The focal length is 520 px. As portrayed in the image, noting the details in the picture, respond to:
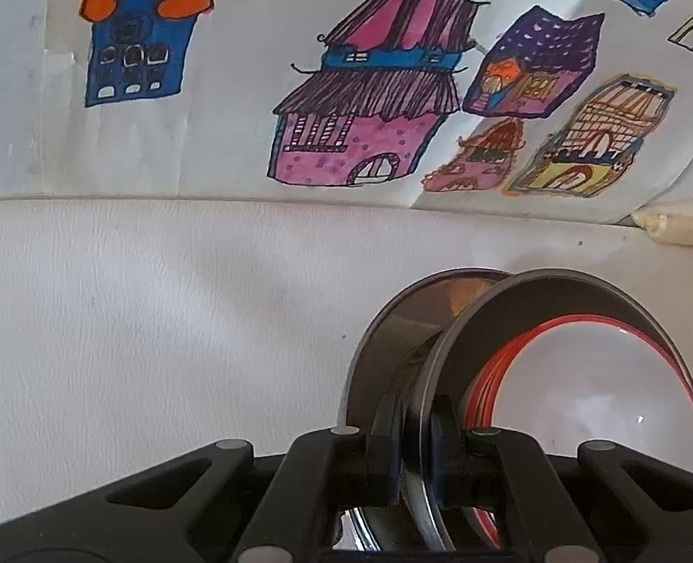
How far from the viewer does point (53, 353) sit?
173 mm

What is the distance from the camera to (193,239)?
216mm

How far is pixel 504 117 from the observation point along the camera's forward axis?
23.2 cm

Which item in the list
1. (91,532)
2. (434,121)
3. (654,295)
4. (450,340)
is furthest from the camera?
(654,295)

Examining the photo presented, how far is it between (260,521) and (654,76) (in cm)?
27.2

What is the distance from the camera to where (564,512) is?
6.7cm

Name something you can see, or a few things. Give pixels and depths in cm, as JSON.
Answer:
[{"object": "steel bowl", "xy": [561, 306], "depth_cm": 16.7}, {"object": "white mat", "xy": [135, 331], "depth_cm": 18.9}, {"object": "red-rimmed white bowl", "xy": [596, 395], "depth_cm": 16.0}]

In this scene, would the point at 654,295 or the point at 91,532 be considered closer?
the point at 91,532

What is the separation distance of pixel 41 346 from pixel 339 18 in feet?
0.527

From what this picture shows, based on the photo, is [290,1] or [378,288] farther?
[378,288]

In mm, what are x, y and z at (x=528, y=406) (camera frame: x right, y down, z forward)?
(56, 39, 153)

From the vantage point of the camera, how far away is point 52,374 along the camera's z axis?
0.556 ft

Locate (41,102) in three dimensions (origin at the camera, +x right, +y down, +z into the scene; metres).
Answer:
(-0.115, -0.065, 0.162)

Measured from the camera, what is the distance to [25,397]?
0.161 metres

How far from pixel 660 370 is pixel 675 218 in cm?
24.7

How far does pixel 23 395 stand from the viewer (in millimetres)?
162

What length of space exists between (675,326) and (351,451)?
0.305 meters

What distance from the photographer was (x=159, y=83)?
0.569 ft
